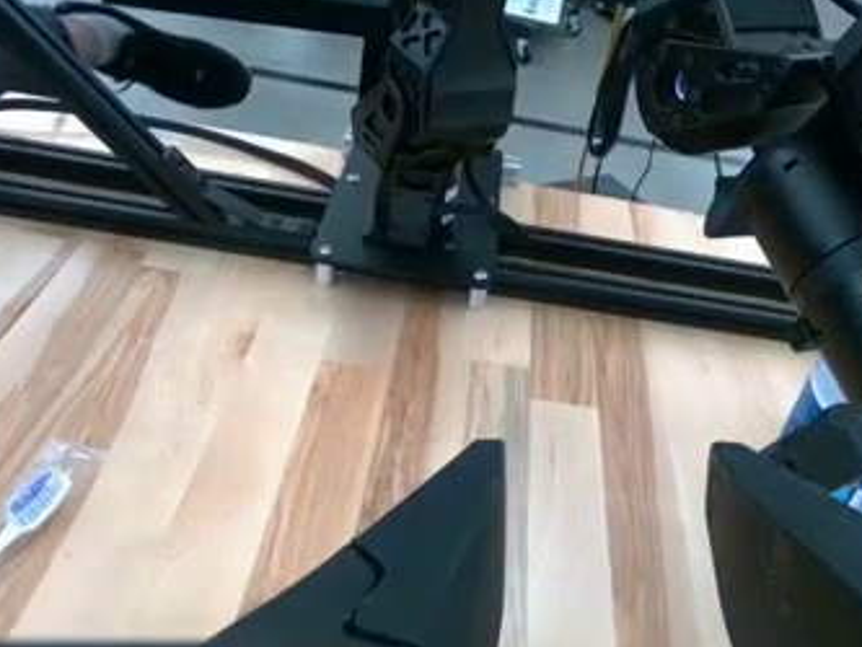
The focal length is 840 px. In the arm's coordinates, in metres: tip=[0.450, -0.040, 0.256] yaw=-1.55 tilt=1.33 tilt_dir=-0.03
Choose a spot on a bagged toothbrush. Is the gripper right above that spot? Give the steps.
Bagged toothbrush: pixel (66, 467)
Where the gripper would land: below the picture
Error right in the picture ≈ -0.193 m
Error up in the picture ≈ 0.221 m
Picture right, in the arm's axes = (cos(yaw), sin(yaw)) = (cos(-1.55), sin(-1.55)) = (0.021, -1.000)
Picture up, in the arm's axes = (-sin(yaw), cos(yaw)) = (1.000, 0.021)
Move = error right * picture right + error up * picture up = -0.193 * (0.021, -1.000) + 0.221 * (1.000, 0.021) = (0.217, 0.198) m
Target = tip + move = (0.450, -0.040) + (0.217, 0.198) = (0.667, 0.158) m
Length of the move = sqrt(0.217^2 + 0.198^2) = 0.294 m
Lined up (within 0.02 m)? 0.294 >= 0.02, so no
